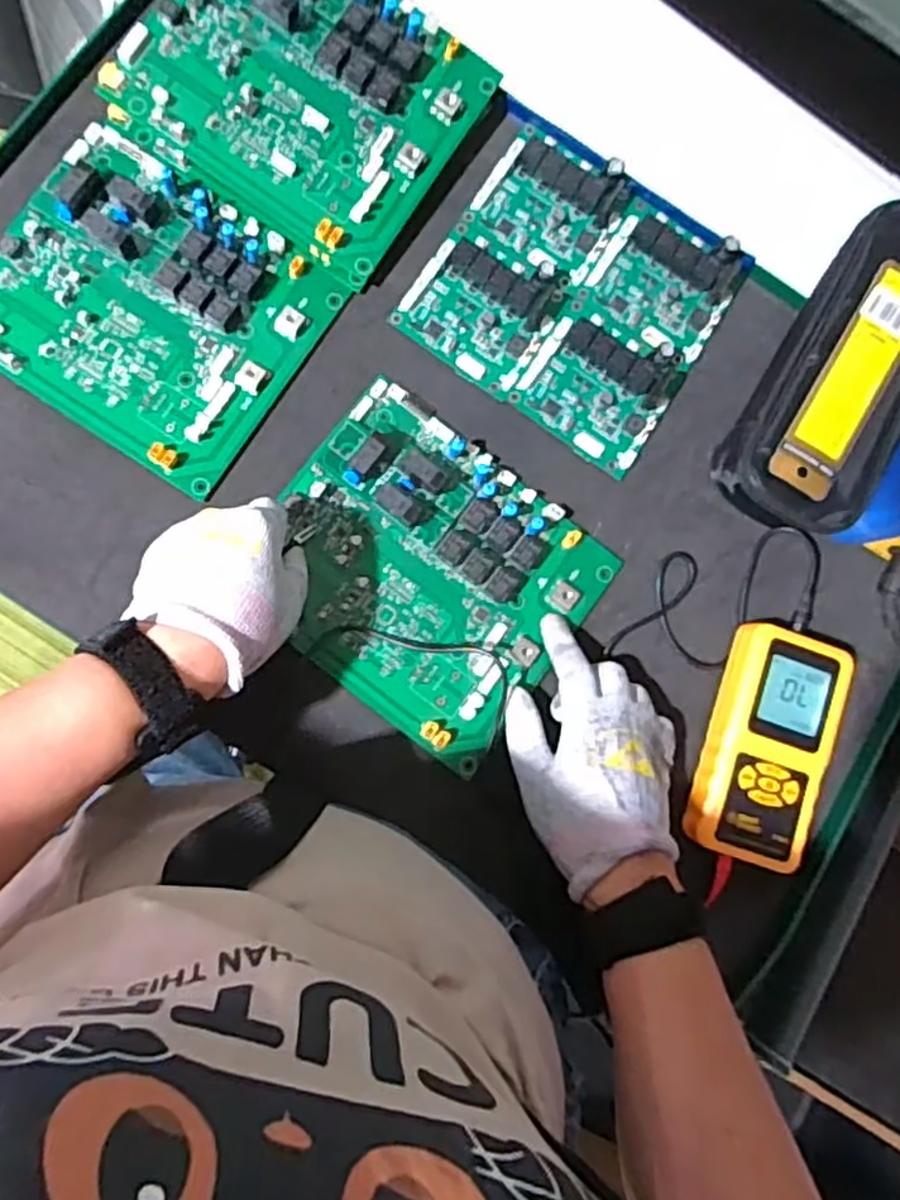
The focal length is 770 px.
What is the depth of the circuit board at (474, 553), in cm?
47.9
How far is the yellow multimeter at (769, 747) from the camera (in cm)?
48.2
